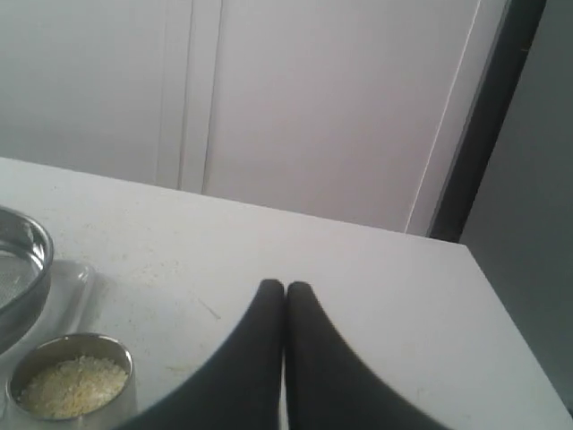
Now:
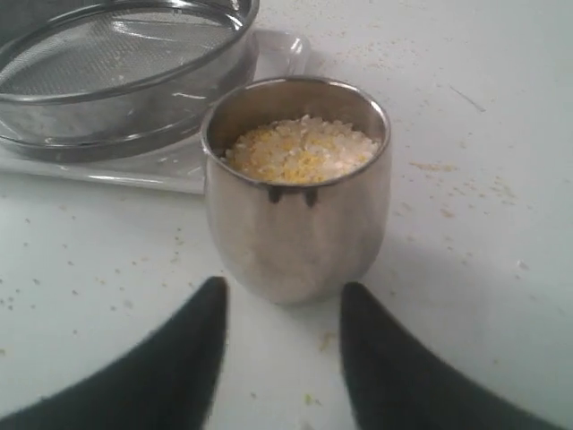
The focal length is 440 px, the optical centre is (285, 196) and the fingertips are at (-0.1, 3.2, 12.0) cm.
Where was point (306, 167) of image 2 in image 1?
[79, 399]
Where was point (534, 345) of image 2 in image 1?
out of view
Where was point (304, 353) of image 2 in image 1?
out of view
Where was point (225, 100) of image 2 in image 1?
[23, 360]
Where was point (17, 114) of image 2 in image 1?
out of view
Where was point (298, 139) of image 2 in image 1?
[75, 377]
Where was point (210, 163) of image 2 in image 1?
[9, 405]
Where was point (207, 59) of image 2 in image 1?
[5, 310]
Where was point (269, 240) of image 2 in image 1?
out of view
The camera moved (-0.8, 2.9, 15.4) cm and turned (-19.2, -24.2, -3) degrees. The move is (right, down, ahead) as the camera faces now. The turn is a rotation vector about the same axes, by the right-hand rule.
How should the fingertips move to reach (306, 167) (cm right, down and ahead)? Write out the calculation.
Same point in image 1: (79, 399)
Lens distortion: small
Without the rotation = (79, 399) rotated by (19.2, 24.2, 3) degrees = (282, 222)
Disparity in y = 222 − 167 = 55 px
Pixels from centre = 222 − 196 = 26 px
Depth = (focal length × move down − pixels from centre × move ahead) ÷ disparity = (440 × 2.9 − 26 × 15.4) ÷ 55 = (1276 − 400.4) ÷ 55 = 875.6 ÷ 55 = 15.9 cm
Right of the camera = (x − centre x) × depth ÷ focal length = (306 − 285) × 15.9 ÷ 440 = 0.8 cm
Down from the camera = (y − centre y) × depth ÷ focal length = (167 − 196) × 15.9 ÷ 440 = -1.0 cm
Offset = (right, down, depth) − fingertips = (0.8, -1.0, 15.9) − (-0.1, 3.2, 12.0) = (0.9, -4.2, 3.9) cm
Is that point where the fingertips would close? no
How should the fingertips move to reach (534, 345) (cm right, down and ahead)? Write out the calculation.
Same point in image 1: out of view, so can't triangulate
Estimated depth ≈ 17.9 cm
Right of the camera = (x − centre x) × depth ÷ focal length = (534 − 285) × 17.9 ÷ 440 = 10.1 cm
Down from the camera = (y − centre y) × depth ÷ focal length = (345 − 196) × 17.9 ÷ 440 = 6.1 cm
Offset = (right, down, depth) − fingertips = (10.1, 6.1, 17.9) − (-0.1, 3.2, 12.0) = (10.2, 2.9, 5.9) cm
Is that point where the fingertips would close? no
